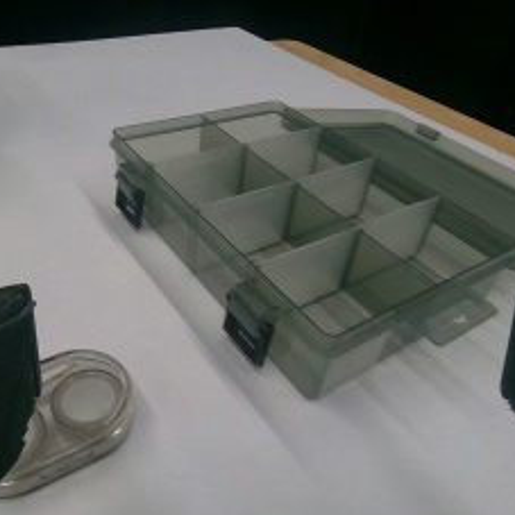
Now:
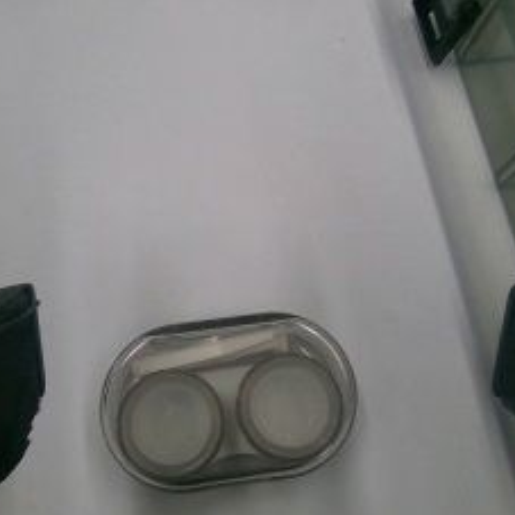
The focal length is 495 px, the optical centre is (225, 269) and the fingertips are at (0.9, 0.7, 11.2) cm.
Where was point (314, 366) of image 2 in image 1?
[98, 373]
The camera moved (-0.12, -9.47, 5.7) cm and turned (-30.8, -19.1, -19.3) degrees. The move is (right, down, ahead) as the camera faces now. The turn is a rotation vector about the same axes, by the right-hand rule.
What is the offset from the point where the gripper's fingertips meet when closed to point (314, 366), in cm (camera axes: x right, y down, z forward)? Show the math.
Same point in image 1: (98, 373)
Lens distortion: small
Without the rotation = (98, 373) rotated by (30.8, 19.1, 19.3) degrees = (284, 82)
Disparity in y = 82 - 366 = -284 px
Pixels from centre = 82 - 269 = -187 px
Depth = (focal length × move down - pixels from centre × move ahead) / disparity = (495 × (-9.47) - (-187) × 5.7) / (-284) = (-4687.65 - (-1065.9)) / (-284) = -3621.75 / (-284) = 12.8 cm
Right of the camera = (x - centre x) × depth / focal length = (314 - 225) × 12.8 / 495 = 2.3 cm
Down from the camera = (y - centre y) × depth / focal length = (366 - 269) × 12.8 / 495 = 2.5 cm
From the fingertips = (right, down, depth) - fingertips = (2.3, 2.5, 12.8) - (0.9, 0.7, 11.2) = (1.4, 1.8, 1.6) cm
Between the fingers? no
